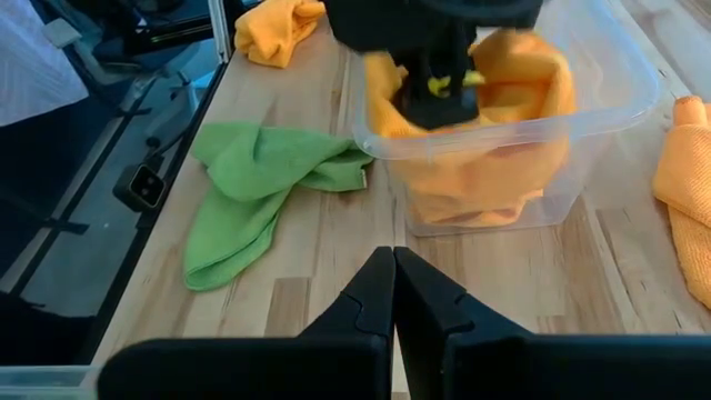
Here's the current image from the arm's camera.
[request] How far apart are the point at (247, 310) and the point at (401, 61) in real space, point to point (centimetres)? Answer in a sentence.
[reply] distance from the point at (247, 310) to the point at (401, 61) is roughly 26.9 centimetres
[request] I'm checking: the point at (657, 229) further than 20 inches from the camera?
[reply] Nope
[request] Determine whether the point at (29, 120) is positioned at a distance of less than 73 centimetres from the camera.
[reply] Nope
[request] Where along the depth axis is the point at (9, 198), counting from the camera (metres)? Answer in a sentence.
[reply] The camera is separated from the point at (9, 198) by 1.678 metres.
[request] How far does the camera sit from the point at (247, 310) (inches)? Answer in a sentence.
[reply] The z-distance from the camera to the point at (247, 310) is 13.9 inches.
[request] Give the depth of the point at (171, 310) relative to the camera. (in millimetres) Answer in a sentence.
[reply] Seen from the camera, the point at (171, 310) lies at a depth of 374 millimetres.
